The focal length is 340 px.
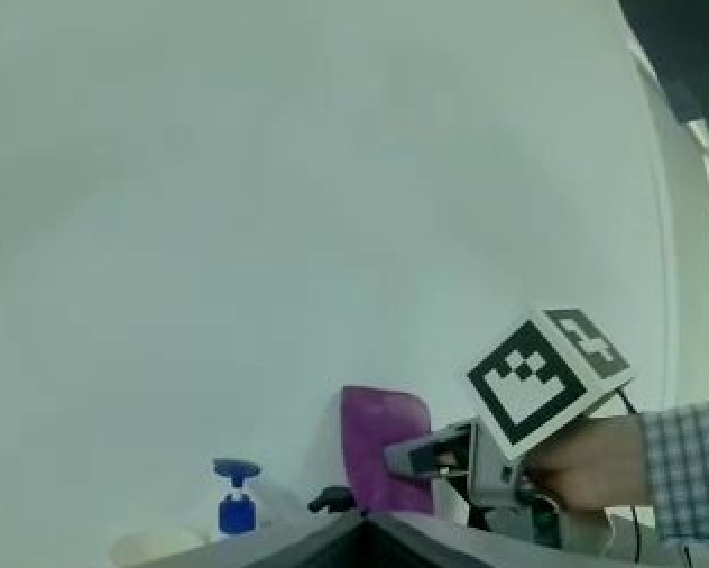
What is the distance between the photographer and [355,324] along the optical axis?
0.345m

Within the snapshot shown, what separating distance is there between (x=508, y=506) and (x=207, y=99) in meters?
0.439

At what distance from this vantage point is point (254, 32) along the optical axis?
0.357 meters

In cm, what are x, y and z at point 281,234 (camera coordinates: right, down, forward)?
(-7.1, -4.9, 33.1)

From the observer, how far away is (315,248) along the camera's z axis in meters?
0.342

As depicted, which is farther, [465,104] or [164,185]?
[465,104]

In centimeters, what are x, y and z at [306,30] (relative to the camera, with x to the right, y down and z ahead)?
(-5.8, -32.0, 38.3)

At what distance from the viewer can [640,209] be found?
0.639m

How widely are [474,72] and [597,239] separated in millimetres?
350

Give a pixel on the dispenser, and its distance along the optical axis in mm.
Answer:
[236, 497], 236 mm

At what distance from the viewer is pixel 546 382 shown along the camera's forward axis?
0.517 feet

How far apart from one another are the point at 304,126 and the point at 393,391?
0.971 ft

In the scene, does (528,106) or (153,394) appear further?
(528,106)

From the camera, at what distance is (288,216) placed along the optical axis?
1.104 ft

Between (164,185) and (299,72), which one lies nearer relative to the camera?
(164,185)

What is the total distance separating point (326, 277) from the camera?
34.1 centimetres

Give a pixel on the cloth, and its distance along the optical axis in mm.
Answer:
[382, 447], 276 mm

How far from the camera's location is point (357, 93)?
393 millimetres

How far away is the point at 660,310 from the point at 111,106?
102.8cm
